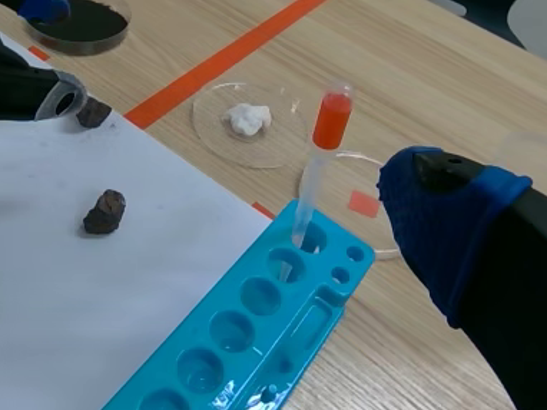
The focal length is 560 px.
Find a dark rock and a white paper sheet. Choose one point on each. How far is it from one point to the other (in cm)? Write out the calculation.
Dark rock: at (105, 215), depth ≈ 32.7 cm
White paper sheet: at (32, 318), depth ≈ 29.3 cm
Gap in the image plane ≈ 6.0 cm
Depth gap = 32.7 − 29.3 = 3.4 cm
Total distance = √(gap in the image plane² + depth gap²) = √(6.0² + 3.4²) = 6.9 cm
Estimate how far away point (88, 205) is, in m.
0.349
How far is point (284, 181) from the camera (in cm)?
39.5
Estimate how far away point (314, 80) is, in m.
0.480
